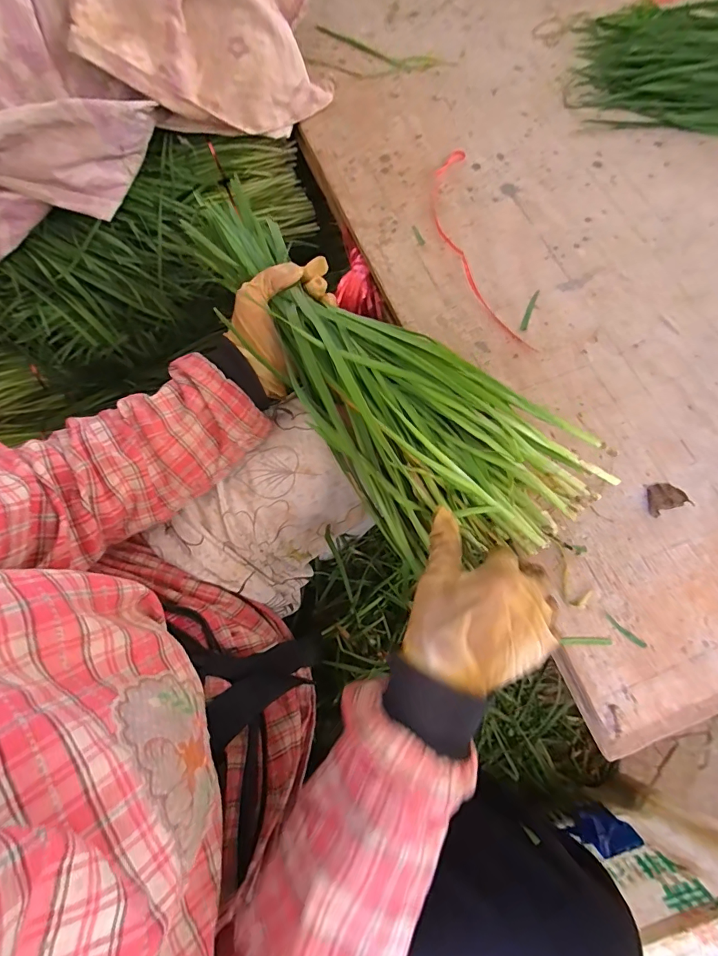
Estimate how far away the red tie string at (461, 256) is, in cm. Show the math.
Edge pixels: (455, 149), (528, 349)
True span: about 25.1 cm
Apparent span = sqrt((528 - 455)^2 + (349 - 149)^2) = 213 px
Focal length: about 430 px
Depth = focal length * true span / apparent span = 430 * 25.1 / 213 = 50.7 cm
